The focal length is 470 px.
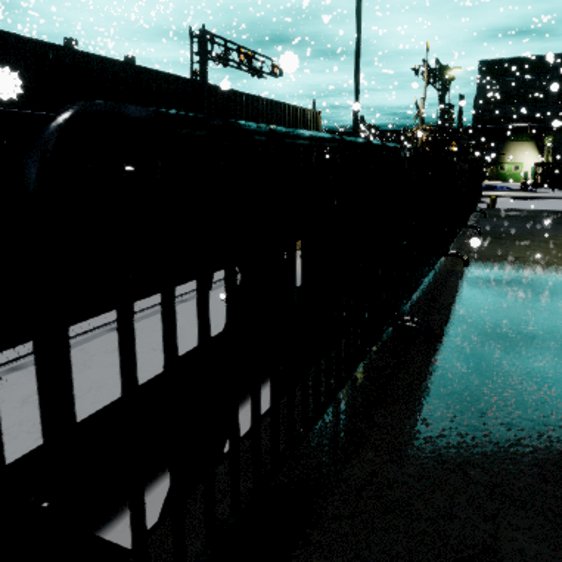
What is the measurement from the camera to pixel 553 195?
110ft

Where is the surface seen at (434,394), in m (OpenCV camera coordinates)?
(0.60, 0.44, 1.91)

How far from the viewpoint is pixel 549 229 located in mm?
6422

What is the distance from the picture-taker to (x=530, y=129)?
56.0m

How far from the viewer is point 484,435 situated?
1.63 meters

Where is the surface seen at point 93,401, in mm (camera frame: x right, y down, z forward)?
(-1982, 1254, 5078)

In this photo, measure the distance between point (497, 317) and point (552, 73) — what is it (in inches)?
2572

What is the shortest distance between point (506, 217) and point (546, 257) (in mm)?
3538

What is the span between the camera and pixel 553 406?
5.97ft

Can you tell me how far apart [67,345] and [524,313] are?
2.90 meters

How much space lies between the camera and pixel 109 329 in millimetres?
7236

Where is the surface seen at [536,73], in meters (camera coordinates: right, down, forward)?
(30.75, -25.26, 55.49)

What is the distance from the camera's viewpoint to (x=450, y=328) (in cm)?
264

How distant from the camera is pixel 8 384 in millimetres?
5478

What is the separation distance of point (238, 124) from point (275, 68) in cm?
3037

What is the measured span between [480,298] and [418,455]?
1952 millimetres

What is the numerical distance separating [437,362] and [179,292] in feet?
23.6

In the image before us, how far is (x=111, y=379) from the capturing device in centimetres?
561
